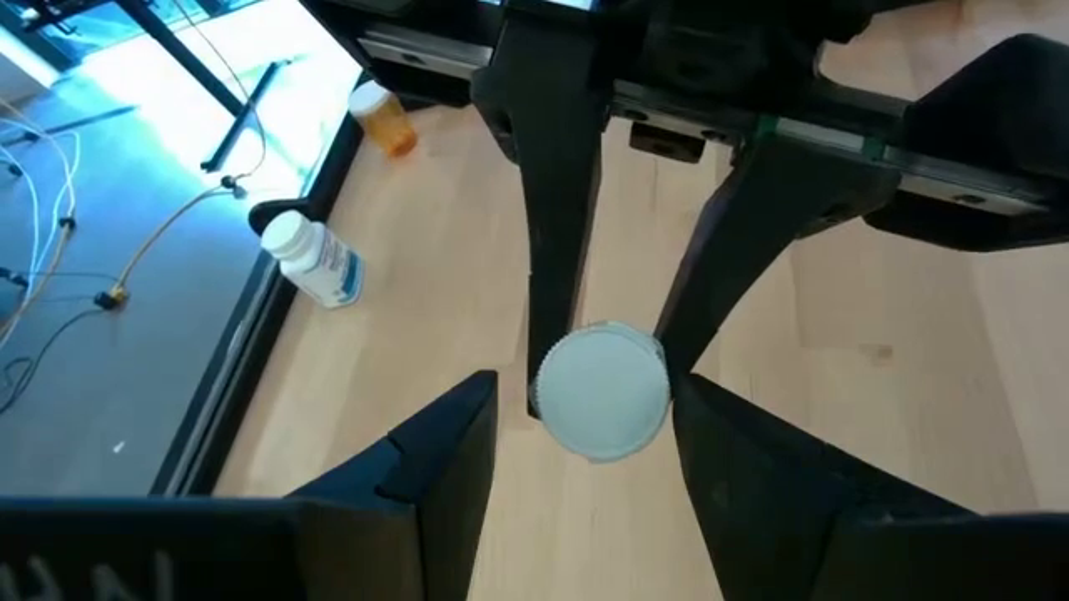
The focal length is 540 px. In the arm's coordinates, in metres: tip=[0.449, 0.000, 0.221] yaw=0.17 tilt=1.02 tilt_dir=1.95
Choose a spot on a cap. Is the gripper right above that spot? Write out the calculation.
Cap: at (603, 389)
Where the gripper would land: (589, 399)
Offset right in the picture ≈ 0.003 m
Offset up in the picture ≈ 0.002 m
Picture right, in the arm's axes = (cos(yaw), sin(yaw)) = (cos(0.17), sin(0.17)) = (0.986, 0.169)
Picture up, in the arm's axes = (-sin(yaw), cos(yaw)) = (-0.169, 0.986)
Move = offset right × picture right + offset up × picture up = 0.003 × (0.986, 0.169) + 0.002 × (-0.169, 0.986) = (0.003, 0.002) m
Goal = tip + move = (0.449, 0.000) + (0.003, 0.002) = (0.452, 0.002) m
Distance to move = √(0.003² + 0.002²) = 0.004 m
Lined up (within 0.02 m)? 0.004 < 0.02, so yes
